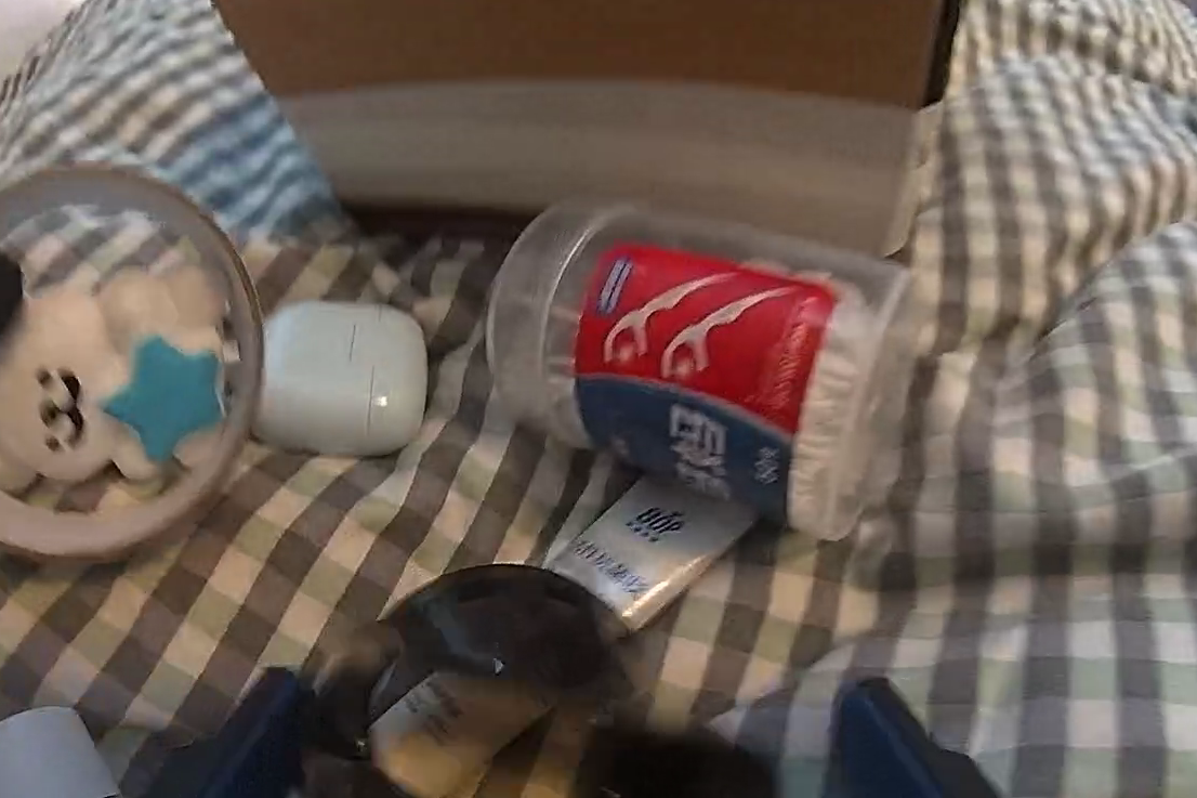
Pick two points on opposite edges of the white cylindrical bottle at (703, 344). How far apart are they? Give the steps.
Real size: about 5.5 cm
Opposite edges: (668, 476), (735, 225)
Apparent size = sqrt((735 - 668)^2 + (476 - 225)^2) = 260 px
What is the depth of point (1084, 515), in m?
0.110
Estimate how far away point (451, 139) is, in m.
0.160
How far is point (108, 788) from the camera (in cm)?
9.6
